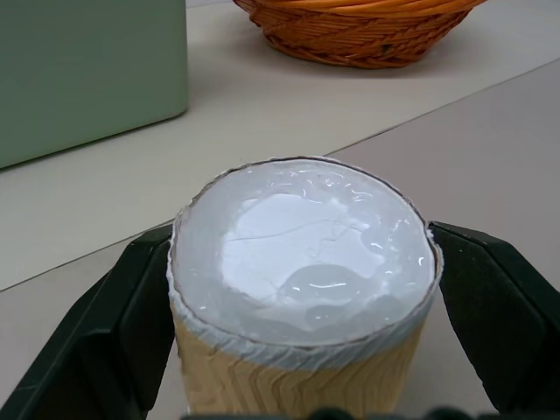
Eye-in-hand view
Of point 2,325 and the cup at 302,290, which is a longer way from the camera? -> Point 2,325
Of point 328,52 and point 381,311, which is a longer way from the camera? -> Point 328,52
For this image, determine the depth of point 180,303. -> 61 millimeters
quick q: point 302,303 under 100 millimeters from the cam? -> Yes
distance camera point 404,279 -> 66 millimeters
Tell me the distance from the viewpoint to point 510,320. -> 65 millimeters
